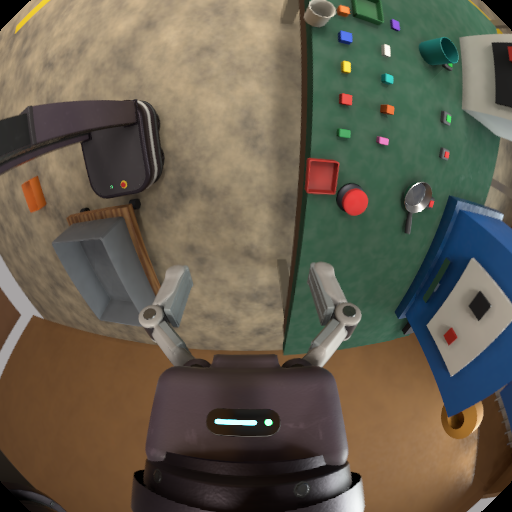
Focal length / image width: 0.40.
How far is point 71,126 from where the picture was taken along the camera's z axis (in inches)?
14.81

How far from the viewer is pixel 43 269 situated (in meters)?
1.728

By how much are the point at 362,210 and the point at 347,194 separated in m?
0.067

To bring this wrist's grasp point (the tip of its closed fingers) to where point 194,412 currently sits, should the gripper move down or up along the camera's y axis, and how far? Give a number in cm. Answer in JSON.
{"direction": "down", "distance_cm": 3.2}

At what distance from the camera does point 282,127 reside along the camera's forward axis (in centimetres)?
105.6

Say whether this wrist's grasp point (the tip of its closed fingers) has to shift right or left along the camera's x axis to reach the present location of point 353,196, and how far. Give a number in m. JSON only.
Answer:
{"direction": "right", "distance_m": 0.259}

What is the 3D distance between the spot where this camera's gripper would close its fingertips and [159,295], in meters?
0.052

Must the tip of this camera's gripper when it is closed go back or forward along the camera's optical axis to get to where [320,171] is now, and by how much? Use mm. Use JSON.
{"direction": "forward", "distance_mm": 367}

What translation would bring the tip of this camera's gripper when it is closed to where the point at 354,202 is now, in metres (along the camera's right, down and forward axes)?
(0.266, -0.152, 0.371)

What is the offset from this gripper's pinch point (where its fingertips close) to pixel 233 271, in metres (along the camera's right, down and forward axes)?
(-0.185, 0.120, 1.596)

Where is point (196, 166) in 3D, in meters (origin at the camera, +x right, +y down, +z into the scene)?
(-0.381, -0.573, 1.194)

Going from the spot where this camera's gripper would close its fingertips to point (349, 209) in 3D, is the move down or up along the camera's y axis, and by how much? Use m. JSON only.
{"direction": "up", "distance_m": 0.135}

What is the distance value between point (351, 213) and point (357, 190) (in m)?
0.067

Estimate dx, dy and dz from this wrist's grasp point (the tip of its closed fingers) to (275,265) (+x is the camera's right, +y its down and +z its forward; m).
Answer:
(0.164, 0.068, 1.561)

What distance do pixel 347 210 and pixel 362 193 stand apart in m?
0.063

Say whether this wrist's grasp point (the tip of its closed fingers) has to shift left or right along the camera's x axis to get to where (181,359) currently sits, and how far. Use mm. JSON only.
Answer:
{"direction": "left", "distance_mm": 26}

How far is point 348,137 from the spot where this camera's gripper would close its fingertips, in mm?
479

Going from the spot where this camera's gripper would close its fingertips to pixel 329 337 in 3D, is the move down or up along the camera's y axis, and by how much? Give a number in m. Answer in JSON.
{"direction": "down", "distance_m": 0.023}

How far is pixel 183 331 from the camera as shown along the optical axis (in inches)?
90.44

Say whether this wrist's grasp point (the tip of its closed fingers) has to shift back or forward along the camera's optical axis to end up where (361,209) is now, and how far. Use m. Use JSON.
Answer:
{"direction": "forward", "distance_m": 0.382}
